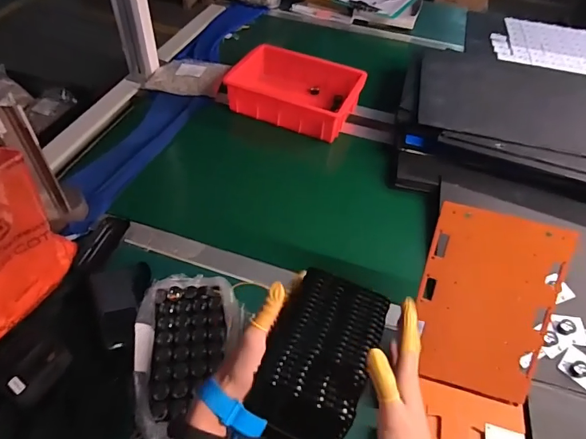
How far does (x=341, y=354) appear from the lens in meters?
0.441

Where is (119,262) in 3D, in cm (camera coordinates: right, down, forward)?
(-27.9, 6.7, 67.1)

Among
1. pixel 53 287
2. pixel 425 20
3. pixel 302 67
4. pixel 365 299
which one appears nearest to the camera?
pixel 365 299

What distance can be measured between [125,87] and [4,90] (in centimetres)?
43.3

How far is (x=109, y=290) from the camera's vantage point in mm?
613

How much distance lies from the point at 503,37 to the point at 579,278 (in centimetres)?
89.0

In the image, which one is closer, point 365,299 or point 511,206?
point 365,299

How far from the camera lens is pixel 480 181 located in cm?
83.4

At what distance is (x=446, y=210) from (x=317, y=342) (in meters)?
0.236

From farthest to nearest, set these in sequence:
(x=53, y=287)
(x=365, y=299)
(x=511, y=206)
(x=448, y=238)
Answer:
(x=511, y=206) > (x=53, y=287) > (x=448, y=238) > (x=365, y=299)

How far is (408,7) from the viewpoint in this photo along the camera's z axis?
50.11 inches

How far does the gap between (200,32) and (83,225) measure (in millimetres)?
741

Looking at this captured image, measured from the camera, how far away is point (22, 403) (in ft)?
1.716

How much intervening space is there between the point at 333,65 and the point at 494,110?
39.1 cm

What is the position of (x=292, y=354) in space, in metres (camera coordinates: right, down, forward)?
(-0.001, 0.136, 0.439)

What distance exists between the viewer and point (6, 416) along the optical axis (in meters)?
0.516

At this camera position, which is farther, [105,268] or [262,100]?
[262,100]

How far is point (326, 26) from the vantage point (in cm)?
131.3

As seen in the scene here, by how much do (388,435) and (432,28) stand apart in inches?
87.72

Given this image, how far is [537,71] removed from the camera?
994 millimetres

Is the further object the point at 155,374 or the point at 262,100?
the point at 262,100

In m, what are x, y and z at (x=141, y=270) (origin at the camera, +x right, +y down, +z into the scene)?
(-0.242, 0.078, 0.668)

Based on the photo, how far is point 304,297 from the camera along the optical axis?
47.8 centimetres
